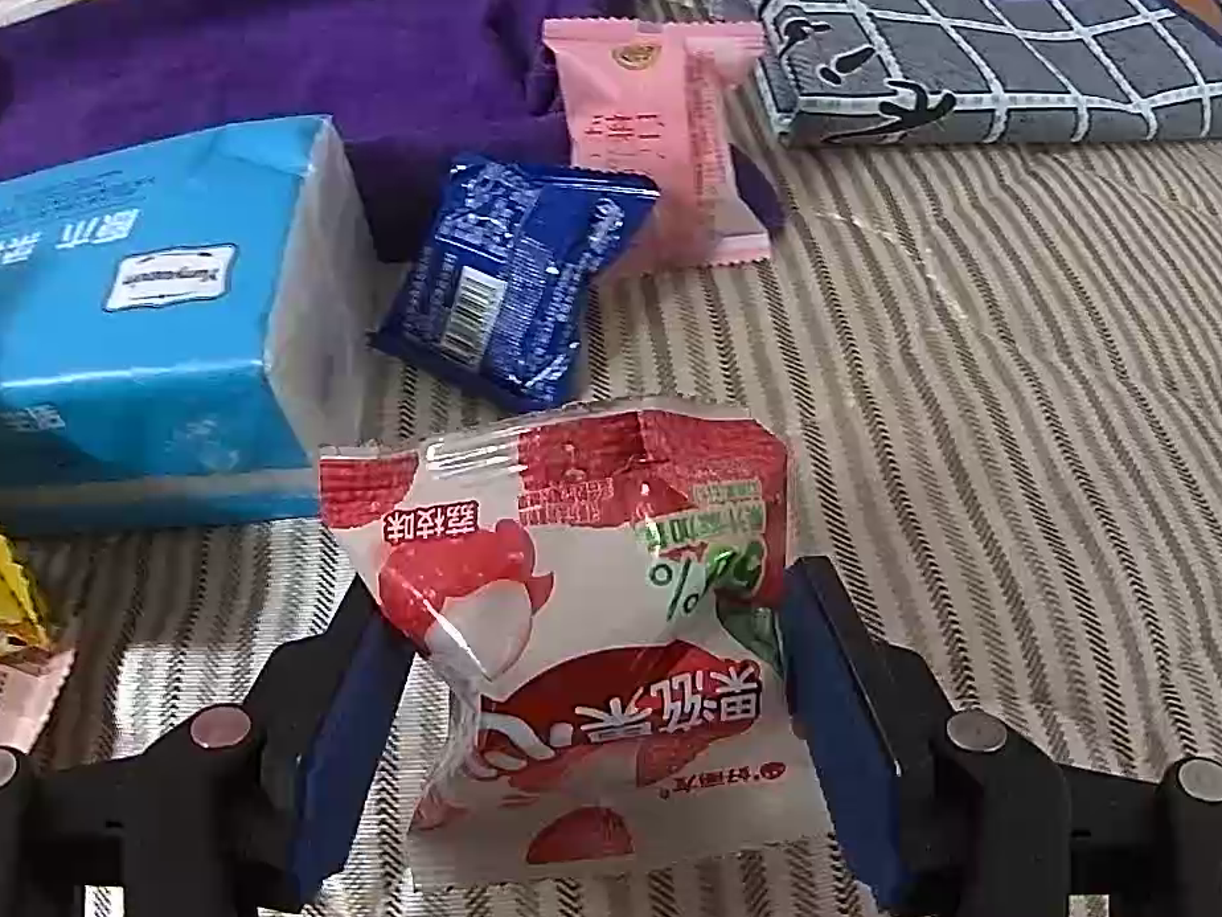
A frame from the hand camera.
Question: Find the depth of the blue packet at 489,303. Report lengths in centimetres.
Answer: 18.9 centimetres

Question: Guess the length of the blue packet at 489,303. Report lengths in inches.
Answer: 2.3 inches

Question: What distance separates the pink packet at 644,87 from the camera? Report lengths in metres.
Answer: 0.185 metres

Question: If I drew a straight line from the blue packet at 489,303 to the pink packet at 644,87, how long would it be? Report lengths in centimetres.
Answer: 6.3 centimetres

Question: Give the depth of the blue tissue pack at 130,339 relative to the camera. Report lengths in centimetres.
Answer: 13.3 centimetres

